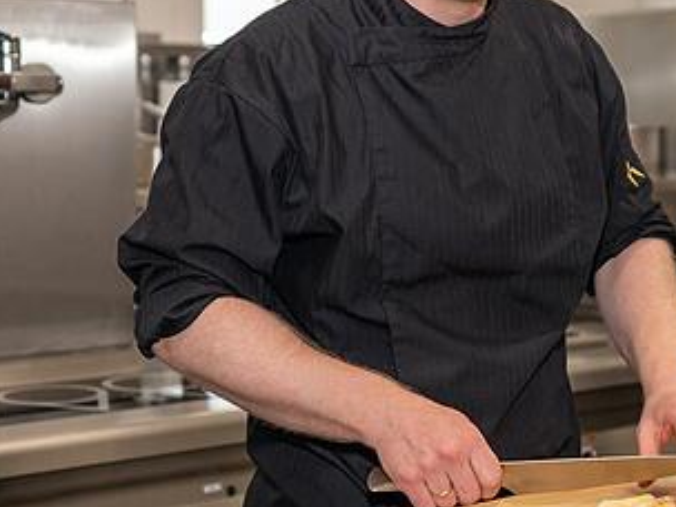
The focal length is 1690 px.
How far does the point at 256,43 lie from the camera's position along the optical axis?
6.02 feet

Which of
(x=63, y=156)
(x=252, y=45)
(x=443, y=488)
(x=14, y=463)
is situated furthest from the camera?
(x=63, y=156)

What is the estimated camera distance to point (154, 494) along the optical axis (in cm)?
245

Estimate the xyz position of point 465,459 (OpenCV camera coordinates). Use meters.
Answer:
(0.12, 0.19, 1.54)

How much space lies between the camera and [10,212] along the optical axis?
273 cm

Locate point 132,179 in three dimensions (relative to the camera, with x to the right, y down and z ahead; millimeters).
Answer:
(-337, -124, 2833)

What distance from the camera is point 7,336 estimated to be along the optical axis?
275 cm

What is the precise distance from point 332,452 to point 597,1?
5.02m

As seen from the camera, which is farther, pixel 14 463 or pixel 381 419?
pixel 14 463

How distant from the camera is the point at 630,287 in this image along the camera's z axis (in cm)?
200

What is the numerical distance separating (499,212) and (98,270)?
1117 millimetres

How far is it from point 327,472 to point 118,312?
1.06 meters

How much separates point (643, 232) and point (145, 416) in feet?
2.61

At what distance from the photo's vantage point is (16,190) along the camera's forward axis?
8.96 ft

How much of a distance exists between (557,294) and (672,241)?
221mm

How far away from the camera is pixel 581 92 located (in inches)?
77.9

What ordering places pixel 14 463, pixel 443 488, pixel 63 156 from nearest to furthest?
pixel 443 488 < pixel 14 463 < pixel 63 156

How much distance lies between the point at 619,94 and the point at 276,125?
0.48m

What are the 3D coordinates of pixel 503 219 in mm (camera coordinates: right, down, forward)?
(183, -38, 1860)

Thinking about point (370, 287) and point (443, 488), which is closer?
point (443, 488)

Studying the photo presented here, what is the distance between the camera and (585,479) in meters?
1.57

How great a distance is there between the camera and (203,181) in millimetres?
1758

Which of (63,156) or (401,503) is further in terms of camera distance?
(63,156)
